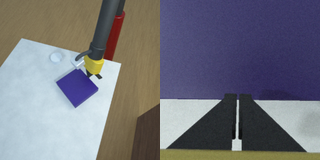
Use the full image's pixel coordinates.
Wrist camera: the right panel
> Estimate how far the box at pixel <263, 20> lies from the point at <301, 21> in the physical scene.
2.0cm
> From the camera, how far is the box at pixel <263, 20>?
12.7cm
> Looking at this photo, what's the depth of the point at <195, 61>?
13.7cm
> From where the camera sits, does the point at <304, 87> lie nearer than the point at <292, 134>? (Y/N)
Y
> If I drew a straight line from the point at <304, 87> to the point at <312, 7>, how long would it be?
4.4cm
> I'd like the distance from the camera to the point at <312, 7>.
12.2cm
